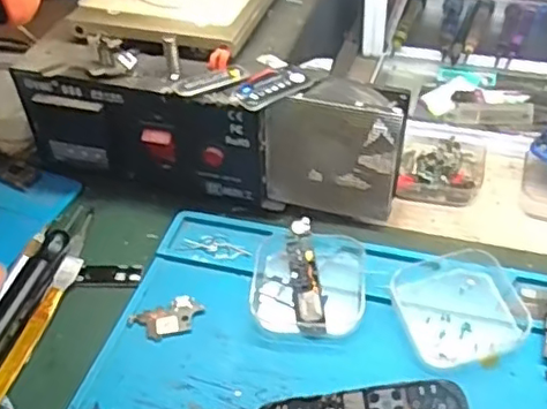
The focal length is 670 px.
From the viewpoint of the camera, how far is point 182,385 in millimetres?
346

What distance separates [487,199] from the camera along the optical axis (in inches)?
17.50

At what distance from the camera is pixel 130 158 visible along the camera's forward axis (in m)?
0.434

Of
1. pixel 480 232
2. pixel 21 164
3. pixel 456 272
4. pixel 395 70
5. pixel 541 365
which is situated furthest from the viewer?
pixel 395 70

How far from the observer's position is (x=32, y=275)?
392mm

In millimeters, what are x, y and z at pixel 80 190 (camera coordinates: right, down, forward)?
(-132, -9, 461)

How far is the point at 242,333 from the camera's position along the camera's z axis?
0.368 metres

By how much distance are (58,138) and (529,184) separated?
0.308 m

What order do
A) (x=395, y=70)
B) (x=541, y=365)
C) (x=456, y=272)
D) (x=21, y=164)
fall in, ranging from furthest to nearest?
(x=395, y=70) → (x=21, y=164) → (x=456, y=272) → (x=541, y=365)

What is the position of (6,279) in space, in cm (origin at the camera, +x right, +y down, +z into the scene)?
(-15.5, 4.4, 38.9)

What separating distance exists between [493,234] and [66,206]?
279mm

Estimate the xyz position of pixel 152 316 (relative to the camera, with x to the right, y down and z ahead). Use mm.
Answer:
(-68, 63, 377)

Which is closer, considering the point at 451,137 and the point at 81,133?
the point at 81,133

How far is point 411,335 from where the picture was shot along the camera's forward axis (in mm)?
357

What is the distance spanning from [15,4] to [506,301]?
11.95 inches

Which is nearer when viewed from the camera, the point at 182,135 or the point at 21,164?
the point at 182,135

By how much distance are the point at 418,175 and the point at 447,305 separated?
0.362 feet

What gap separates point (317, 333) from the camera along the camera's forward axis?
14.34 inches

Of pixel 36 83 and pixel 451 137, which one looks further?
pixel 451 137

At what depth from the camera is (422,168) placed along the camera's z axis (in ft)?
1.474

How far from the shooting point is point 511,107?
0.498 m

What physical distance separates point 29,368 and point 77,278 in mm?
63

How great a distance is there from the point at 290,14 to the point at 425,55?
14.2 centimetres
